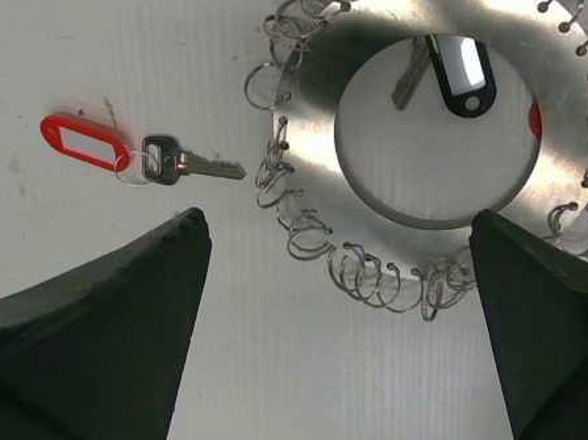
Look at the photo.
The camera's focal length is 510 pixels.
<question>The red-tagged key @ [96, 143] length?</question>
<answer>The estimated length of the red-tagged key @ [96, 143] is 4.8 centimetres.</answer>
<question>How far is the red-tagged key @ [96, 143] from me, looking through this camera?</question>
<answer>The red-tagged key @ [96, 143] is at a depth of 25.4 centimetres.</answer>
